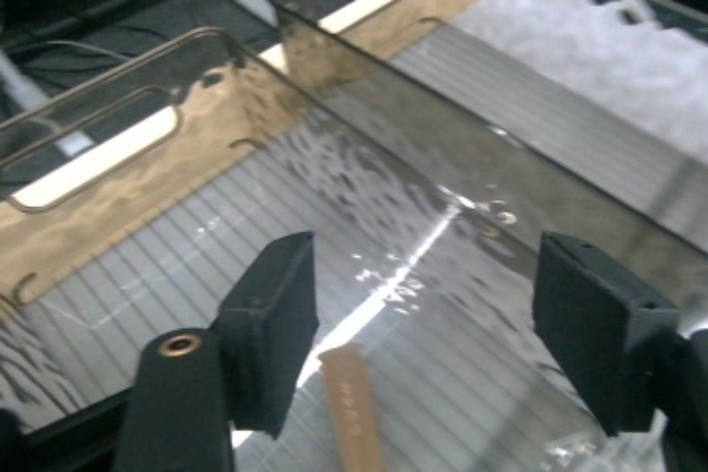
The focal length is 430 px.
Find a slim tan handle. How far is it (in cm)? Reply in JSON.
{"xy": [345, 374], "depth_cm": 19.4}
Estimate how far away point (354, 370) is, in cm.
19.5
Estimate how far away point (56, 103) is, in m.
0.181
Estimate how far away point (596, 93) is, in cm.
29.2
